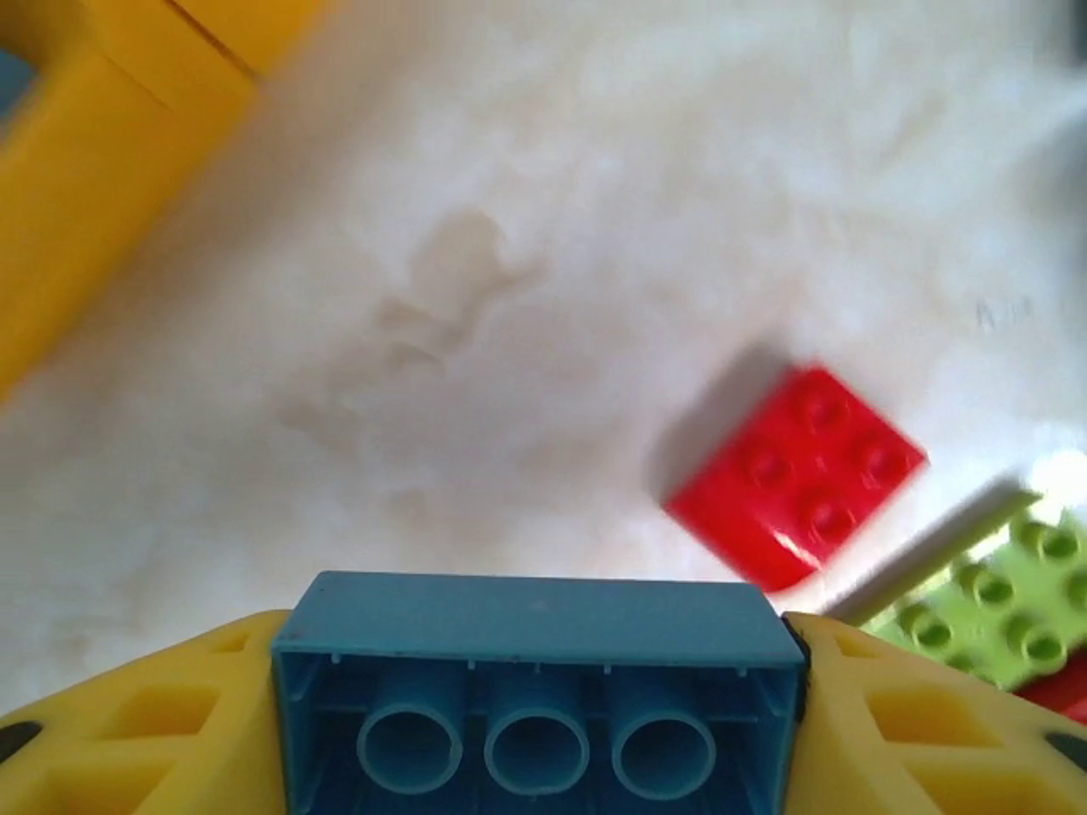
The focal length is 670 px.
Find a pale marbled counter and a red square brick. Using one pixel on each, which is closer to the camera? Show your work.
Pale marbled counter: at (561, 255), depth ≈ 16.4 cm
Red square brick: at (795, 476), depth ≈ 14.3 cm
Compare the depths: 14.3 < 16.4
Closer: red square brick
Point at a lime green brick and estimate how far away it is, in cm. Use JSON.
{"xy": [985, 603], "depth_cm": 14.5}
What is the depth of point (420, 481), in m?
0.172
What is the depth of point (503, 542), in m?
0.170
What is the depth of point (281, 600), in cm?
17.9
